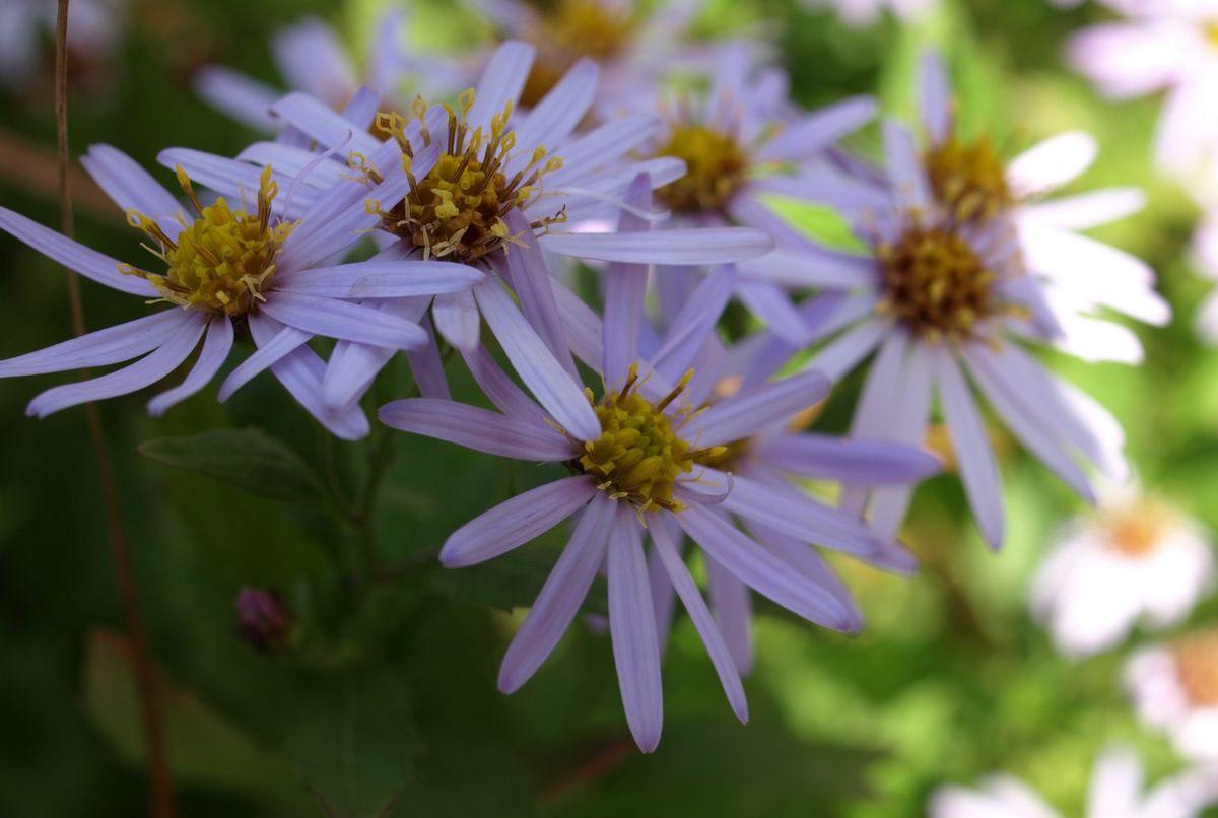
Relative to the camera, the narrow petal at pixel <634, 632> sits at a depth of 9 cm.
Relative to the camera, the spot at pixel <334, 180> sits at a depth of 10 cm.
Relative to the camera, the green blurred leaf at pixel <239, 463> sits at a depth of 9 cm.
Relative to the camera, the spot at pixel <230, 671> sits at a depth of 12 cm.
Relative to the camera, the purple aster flower at pixel <488, 203> sits at a depth of 10 cm.
Relative to the camera, the spot at pixel <990, 340> sits at a depth of 12 cm.
